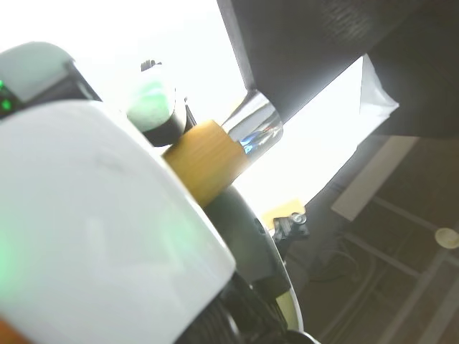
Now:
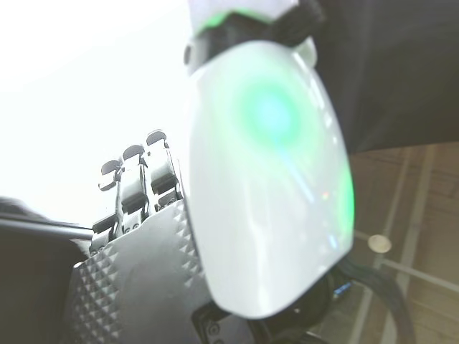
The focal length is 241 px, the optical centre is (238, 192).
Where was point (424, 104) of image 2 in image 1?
out of view
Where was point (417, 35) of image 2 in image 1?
out of view
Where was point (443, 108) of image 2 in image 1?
out of view
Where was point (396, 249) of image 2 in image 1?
out of view
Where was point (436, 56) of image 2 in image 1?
out of view
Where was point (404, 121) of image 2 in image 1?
out of view
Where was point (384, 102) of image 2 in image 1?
out of view
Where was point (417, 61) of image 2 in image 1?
out of view
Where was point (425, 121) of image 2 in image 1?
out of view
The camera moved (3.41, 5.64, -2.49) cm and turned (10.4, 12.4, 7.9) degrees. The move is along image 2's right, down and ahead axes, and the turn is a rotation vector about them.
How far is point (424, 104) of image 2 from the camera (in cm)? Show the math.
Match in image 1: out of view, so can't triangulate
Depth by eye: about 87.1 cm
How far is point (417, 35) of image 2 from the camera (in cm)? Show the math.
Match in image 1: out of view, so can't triangulate
Depth by eye: about 70.4 cm
